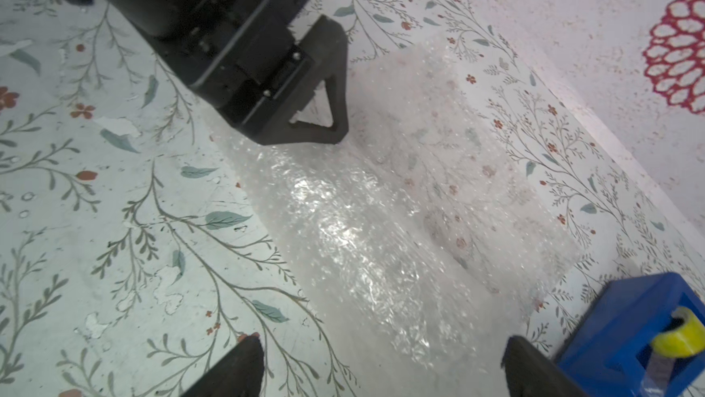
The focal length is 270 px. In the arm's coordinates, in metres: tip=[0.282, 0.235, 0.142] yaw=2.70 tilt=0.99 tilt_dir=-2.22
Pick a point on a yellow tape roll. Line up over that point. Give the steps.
Yellow tape roll: pixel (683, 342)
Going straight down, the gripper lands at: (334, 354)
Gap right in the image ≈ 0.272 m
Gap up in the image ≈ 0.011 m
Image right, in the arm's axes = (cos(yaw), sin(yaw)) = (cos(2.70), sin(2.70)) = (-0.904, 0.427)
Image up, in the arm's axes = (-sin(yaw), cos(yaw)) = (-0.427, -0.904)
Move = gap right × image right + gap up × image up = 0.272 × (-0.904, 0.427) + 0.011 × (-0.427, -0.904) = (-0.251, 0.106) m
New position = tip + move = (0.282, 0.235) + (-0.251, 0.106) = (0.031, 0.341) m
Length of the move = √((-0.251)² + 0.106²) = 0.272 m
Lined up to begin with (within 0.02 m)? 0.272 ≥ 0.02, so no
